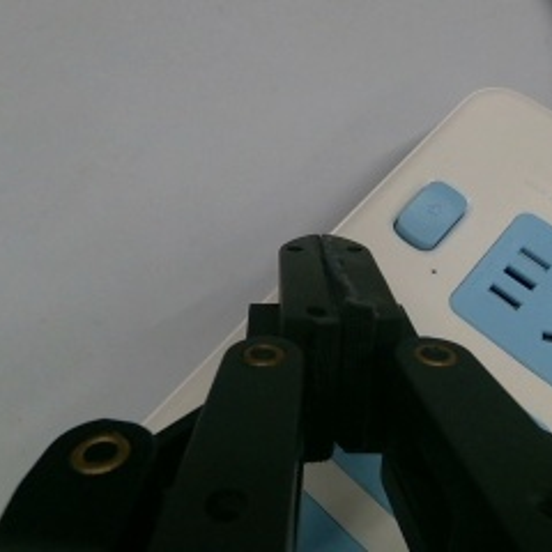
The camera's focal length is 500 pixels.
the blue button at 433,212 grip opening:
0.01 m
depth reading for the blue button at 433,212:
0.12 m
